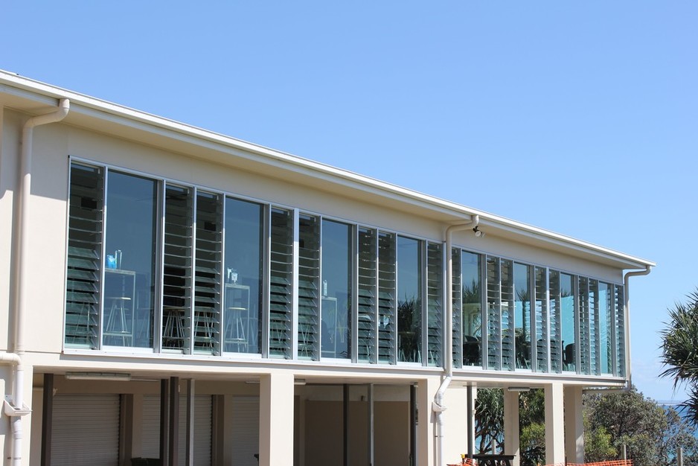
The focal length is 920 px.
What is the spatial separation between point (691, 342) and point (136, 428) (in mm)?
14249

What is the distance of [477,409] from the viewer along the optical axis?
36844mm

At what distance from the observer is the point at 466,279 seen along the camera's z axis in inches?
753

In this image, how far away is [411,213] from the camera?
57.5 feet

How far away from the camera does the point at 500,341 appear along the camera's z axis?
19.8 m

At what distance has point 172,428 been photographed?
47.6ft

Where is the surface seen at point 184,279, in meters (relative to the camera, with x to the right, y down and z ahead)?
(-2.34, 0.66, 13.10)

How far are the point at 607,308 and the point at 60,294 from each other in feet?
53.2

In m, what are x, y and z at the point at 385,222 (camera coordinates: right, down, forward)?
(0.66, -0.20, 16.94)

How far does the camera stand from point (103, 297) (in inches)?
474

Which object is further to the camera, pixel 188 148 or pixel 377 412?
pixel 377 412

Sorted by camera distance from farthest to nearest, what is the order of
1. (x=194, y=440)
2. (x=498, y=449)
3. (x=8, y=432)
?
1. (x=498, y=449)
2. (x=194, y=440)
3. (x=8, y=432)

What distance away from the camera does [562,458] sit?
2134cm

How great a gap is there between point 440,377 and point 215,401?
6282 mm

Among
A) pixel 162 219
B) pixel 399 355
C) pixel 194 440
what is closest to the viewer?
pixel 162 219

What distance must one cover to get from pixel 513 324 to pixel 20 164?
1214 cm

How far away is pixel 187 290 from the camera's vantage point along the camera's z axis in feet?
42.9

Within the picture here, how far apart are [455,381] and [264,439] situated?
18.7ft

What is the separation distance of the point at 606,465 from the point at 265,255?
11237 mm

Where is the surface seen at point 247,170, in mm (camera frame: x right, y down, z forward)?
(-1562, -967, 14203)

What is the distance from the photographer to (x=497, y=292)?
19859 mm

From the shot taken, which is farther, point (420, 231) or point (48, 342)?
point (420, 231)

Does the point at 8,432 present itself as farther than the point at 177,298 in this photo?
No
